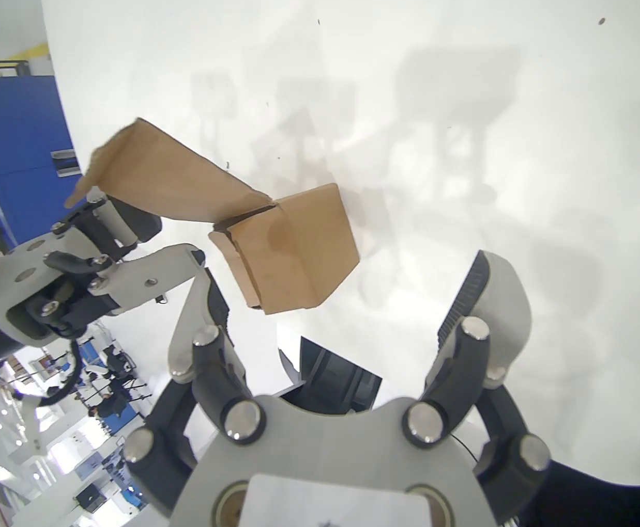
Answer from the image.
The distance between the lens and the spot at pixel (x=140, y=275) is 13.1 centimeters.
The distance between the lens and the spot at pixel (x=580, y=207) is 13.9 centimeters.
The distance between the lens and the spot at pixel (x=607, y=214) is 13.3 centimeters.
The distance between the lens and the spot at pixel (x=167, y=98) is 28.5 centimeters.
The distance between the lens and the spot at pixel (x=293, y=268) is 17.8 centimeters.
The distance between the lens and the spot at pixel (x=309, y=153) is 21.9 centimeters.
